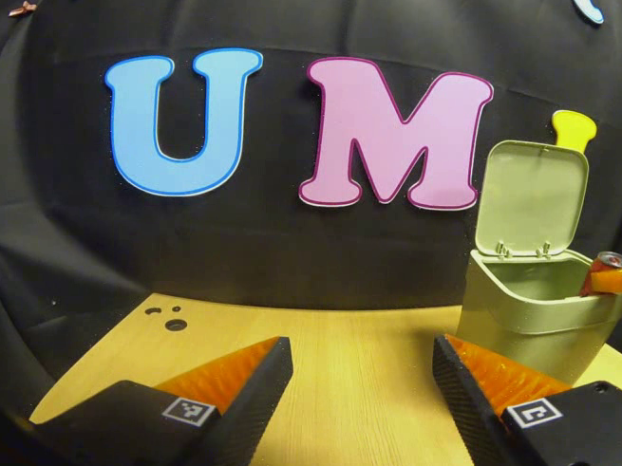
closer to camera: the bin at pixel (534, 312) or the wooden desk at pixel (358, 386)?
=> The bin
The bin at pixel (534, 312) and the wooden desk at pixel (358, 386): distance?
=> About 343 millimeters
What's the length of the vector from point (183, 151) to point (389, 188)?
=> About 388 millimeters
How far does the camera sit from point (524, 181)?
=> About 361 millimeters
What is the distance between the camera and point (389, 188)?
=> About 534 millimeters
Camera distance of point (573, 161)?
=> About 331 millimeters
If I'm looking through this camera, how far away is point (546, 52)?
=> About 399 millimeters
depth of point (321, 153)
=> About 508 millimeters
